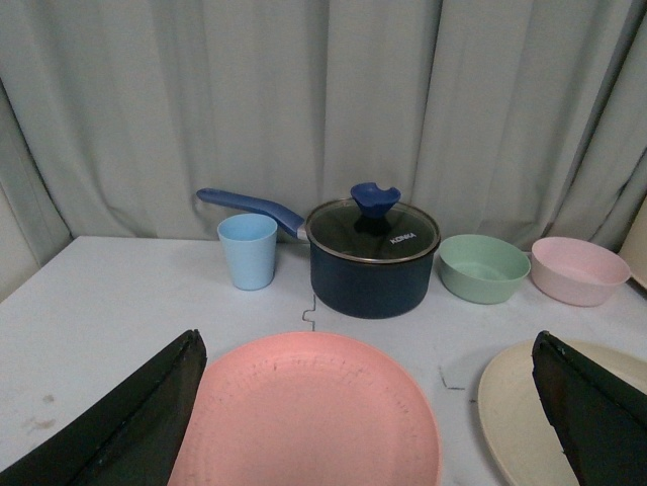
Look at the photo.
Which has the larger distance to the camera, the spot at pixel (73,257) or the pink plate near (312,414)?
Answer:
The spot at pixel (73,257)
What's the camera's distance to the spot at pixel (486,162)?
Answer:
0.544 m
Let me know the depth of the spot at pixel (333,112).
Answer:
0.508 m
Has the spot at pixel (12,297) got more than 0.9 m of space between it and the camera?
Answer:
No
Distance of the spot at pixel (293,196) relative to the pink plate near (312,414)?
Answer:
0.311 m
